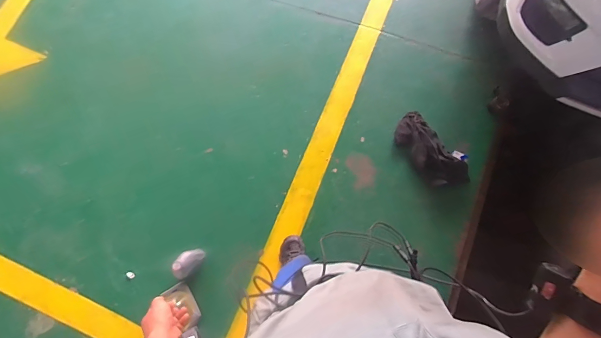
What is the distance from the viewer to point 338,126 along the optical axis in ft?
5.295

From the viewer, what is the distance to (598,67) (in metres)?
1.062

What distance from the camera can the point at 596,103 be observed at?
1200 millimetres

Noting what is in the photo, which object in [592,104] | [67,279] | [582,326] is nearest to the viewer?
[582,326]

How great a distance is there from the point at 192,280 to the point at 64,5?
1629mm

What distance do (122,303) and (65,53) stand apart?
1.281 meters

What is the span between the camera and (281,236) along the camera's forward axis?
1.487m

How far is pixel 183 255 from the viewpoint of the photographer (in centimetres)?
135.0

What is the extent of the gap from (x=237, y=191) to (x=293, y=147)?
338 millimetres

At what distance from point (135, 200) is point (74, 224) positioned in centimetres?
26.9

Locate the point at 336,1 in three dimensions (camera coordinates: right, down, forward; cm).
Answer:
(19.8, -91.2, 176.2)

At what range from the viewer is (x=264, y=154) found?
1.571 metres

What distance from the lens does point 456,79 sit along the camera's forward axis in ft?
5.481

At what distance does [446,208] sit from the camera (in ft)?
4.951

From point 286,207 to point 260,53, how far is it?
0.778 m

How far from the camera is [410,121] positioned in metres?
1.569

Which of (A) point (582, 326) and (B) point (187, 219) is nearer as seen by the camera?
(A) point (582, 326)

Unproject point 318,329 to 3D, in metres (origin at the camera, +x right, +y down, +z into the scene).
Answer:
(0.021, 0.186, 0.395)

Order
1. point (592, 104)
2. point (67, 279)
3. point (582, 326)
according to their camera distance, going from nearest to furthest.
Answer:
point (582, 326), point (592, 104), point (67, 279)

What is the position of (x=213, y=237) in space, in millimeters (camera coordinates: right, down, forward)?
(-398, 314, 1547)

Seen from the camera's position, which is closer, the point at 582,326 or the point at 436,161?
the point at 582,326

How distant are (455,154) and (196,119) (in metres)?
1.210
